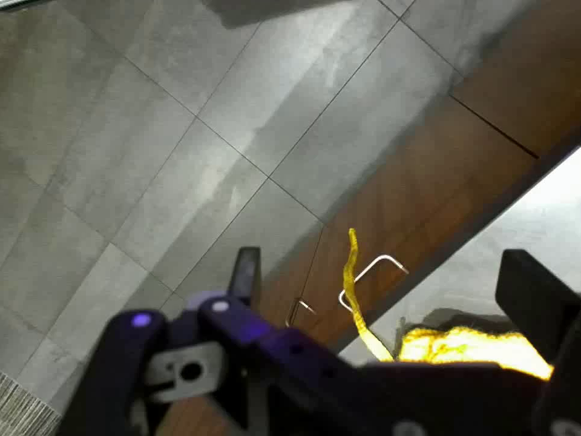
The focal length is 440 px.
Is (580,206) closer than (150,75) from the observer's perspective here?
Yes

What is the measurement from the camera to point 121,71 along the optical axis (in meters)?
1.413

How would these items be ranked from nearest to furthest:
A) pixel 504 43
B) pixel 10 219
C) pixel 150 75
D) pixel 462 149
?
1. pixel 462 149
2. pixel 504 43
3. pixel 150 75
4. pixel 10 219

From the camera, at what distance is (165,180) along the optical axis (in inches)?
60.17

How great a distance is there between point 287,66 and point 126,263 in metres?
0.938

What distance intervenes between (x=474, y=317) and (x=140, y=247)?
4.531 ft

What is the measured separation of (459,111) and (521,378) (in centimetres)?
107.3

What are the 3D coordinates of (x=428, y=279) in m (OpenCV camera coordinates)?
(0.151, 0.067, 0.480)

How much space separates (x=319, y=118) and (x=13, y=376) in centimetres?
176.4

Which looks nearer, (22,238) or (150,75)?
(150,75)

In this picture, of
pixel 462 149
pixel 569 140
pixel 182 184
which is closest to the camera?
pixel 569 140

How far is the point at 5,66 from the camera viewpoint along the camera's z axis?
1483 mm

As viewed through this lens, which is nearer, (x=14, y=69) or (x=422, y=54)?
(x=422, y=54)

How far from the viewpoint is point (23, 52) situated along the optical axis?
145.3 centimetres

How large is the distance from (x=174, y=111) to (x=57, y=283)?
87.9 cm

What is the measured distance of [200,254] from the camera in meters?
1.607

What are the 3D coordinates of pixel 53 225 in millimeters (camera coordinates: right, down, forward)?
(-882, 28, 1677)

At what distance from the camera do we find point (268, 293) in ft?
4.984

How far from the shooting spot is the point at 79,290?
1.764 meters

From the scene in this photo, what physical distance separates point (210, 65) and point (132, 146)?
0.397 metres

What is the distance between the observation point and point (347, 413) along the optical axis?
0.072m

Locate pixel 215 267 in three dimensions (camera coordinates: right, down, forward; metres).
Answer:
(-0.270, 0.181, 1.614)

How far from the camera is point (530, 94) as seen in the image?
720 millimetres
